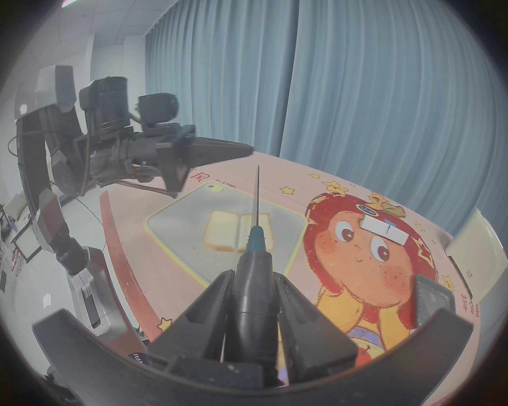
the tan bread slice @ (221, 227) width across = 48 millimeters
